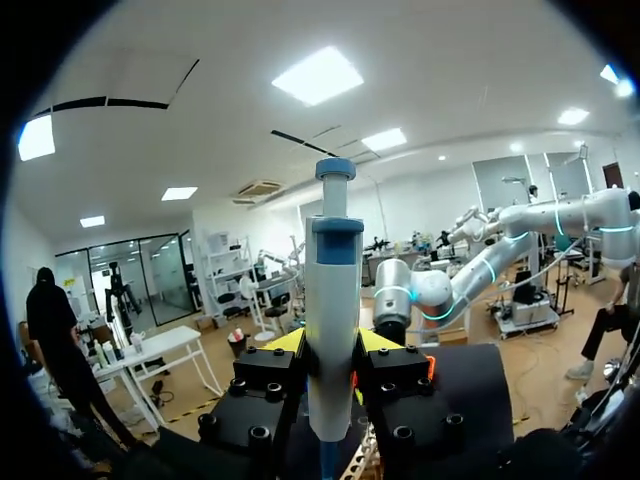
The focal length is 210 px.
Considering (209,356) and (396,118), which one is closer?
(396,118)

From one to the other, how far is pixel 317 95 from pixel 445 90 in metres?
1.377

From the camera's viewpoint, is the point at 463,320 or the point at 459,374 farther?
the point at 463,320

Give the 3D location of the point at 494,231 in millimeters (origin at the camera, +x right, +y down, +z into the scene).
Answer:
(1351, -153, 1350)

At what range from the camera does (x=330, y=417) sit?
8.5 cm

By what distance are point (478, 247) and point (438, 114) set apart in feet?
9.926

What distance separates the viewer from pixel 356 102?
1802mm

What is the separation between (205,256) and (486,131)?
20.361 feet

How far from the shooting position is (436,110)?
196.9cm

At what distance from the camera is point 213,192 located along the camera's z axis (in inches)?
140.71

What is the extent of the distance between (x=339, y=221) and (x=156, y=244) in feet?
20.190

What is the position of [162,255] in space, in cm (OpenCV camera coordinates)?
(-441.9, 14.0, 434.8)

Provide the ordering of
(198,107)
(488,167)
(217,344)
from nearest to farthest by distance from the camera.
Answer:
(198,107) < (217,344) < (488,167)

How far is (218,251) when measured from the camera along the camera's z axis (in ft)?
14.423

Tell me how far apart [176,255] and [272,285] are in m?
3.554

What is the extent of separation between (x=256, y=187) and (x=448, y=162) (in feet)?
13.952

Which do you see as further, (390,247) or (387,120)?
(390,247)

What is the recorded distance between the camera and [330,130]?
7.741 ft

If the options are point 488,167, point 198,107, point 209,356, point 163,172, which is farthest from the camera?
point 488,167

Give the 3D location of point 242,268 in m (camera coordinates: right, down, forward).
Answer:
(-2.123, 0.449, 4.878)

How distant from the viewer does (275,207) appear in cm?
607.9

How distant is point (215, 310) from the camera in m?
4.239

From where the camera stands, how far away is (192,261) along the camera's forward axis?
4.884m
